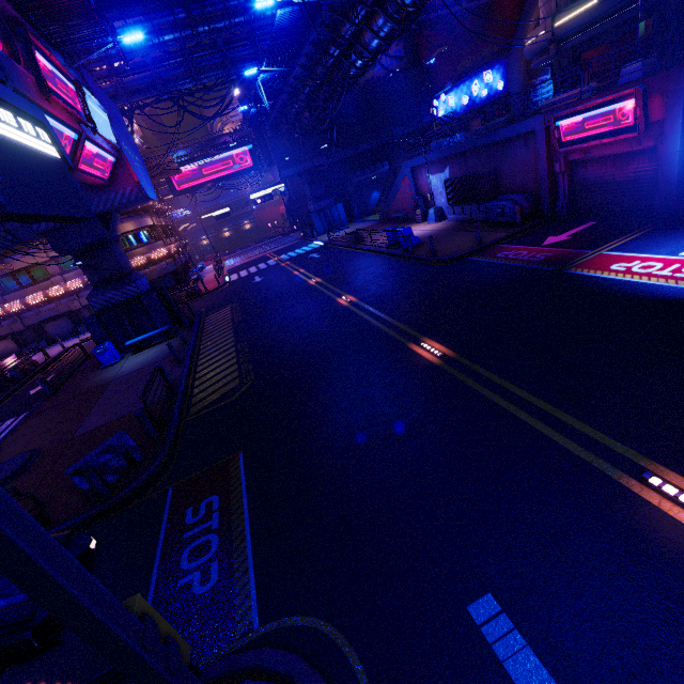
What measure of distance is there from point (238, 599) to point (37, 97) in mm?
13566

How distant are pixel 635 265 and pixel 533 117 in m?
9.80

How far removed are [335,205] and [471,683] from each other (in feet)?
140

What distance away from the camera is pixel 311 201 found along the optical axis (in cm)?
4109

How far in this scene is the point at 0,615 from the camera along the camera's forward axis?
16.3 ft

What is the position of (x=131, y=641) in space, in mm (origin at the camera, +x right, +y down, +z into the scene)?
(-1518, 2167, 2473)

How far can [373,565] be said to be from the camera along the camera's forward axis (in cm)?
507

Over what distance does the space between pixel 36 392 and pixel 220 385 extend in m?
15.1

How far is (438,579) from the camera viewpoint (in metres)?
4.63

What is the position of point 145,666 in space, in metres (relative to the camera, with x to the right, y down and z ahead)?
(-1.46, 2.42, 2.55)

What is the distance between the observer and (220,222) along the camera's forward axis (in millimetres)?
75875

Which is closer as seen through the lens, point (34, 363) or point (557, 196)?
point (557, 196)

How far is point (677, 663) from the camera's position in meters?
3.33

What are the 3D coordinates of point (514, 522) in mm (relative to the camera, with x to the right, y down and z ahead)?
(2514, 2623, 4980)

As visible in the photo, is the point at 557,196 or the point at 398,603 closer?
the point at 398,603

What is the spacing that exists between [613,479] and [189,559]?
7151 millimetres

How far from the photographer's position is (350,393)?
367 inches

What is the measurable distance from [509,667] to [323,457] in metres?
4.47

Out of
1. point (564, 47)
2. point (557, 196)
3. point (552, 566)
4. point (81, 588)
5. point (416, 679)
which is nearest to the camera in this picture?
point (81, 588)

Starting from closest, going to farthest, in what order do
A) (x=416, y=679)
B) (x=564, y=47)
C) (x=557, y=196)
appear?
(x=416, y=679) → (x=557, y=196) → (x=564, y=47)

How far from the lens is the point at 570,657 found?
359 centimetres

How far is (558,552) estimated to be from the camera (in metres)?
4.47

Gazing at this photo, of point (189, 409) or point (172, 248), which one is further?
point (172, 248)
